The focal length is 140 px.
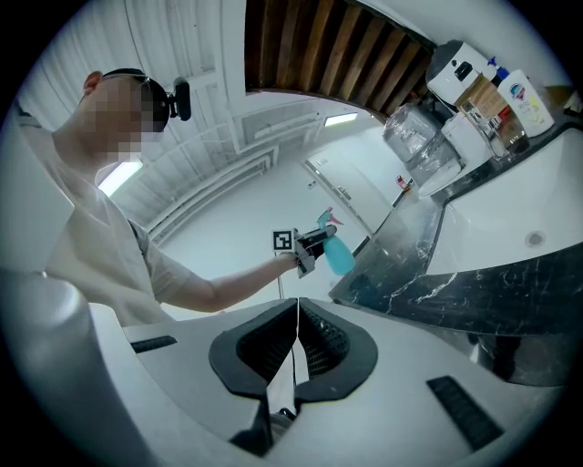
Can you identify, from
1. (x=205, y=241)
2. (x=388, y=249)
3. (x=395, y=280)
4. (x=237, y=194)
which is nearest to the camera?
(x=395, y=280)

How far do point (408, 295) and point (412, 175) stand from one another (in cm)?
153.4

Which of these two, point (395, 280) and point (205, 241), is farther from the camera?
point (205, 241)

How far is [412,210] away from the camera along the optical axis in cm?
48.4

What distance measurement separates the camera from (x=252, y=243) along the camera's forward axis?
2072 mm

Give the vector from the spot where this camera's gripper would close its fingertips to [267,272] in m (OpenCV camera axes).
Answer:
(-0.076, 0.058, 0.272)

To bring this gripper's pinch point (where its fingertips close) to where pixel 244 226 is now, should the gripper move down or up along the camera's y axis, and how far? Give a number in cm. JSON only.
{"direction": "up", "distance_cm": 15.2}

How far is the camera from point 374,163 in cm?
295.6

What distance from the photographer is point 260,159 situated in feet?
6.901

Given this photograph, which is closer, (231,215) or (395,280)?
(395,280)

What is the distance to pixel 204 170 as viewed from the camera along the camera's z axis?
1.828m

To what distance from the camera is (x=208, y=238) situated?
1978mm

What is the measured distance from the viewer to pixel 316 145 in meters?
2.801

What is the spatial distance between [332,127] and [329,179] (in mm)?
1888

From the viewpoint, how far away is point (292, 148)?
2.675 meters

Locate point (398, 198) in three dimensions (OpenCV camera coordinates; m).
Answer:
(2.407, -0.817, 2.792)

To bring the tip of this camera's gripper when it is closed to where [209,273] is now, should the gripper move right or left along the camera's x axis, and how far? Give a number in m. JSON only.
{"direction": "left", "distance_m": 1.317}

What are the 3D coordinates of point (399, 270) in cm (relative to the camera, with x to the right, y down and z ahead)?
(22.7, 8.3, 26.0)

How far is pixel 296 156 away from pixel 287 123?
2.663ft

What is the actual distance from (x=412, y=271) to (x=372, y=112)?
2.483 m

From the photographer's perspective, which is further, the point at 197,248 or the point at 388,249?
the point at 197,248

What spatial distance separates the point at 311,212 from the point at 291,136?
1486 mm

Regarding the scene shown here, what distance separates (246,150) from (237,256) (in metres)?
1.593

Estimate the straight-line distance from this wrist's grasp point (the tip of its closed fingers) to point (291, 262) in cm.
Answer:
29.3

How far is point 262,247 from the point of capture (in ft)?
6.812

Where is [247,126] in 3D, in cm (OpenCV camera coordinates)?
(-73.7, -158.9, 169.7)

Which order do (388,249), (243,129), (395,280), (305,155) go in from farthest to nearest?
(305,155) > (243,129) > (388,249) > (395,280)
